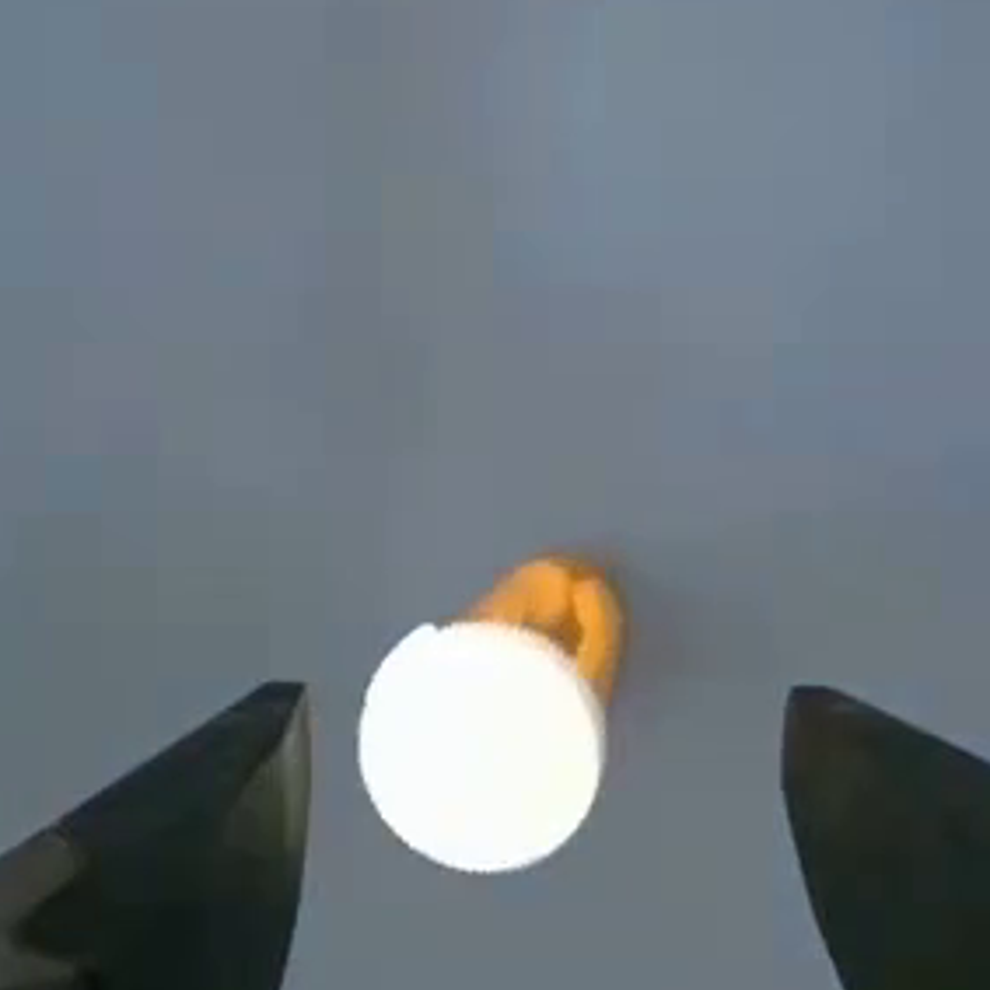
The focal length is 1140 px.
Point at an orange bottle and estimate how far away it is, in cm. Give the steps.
Position in the image: (491, 729)
Endpoints: (370, 692), (605, 728)
Apparent size = sqrt((605 - 370)^2 + (728 - 692)^2) = 238 px
True size ≈ 2.5 cm
Depth = focal length * true size / apparent size = 1140 * 2.5 / 238 = 12.0 cm
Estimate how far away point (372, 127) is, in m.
0.17
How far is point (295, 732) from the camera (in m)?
0.10
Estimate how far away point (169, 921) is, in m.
0.07
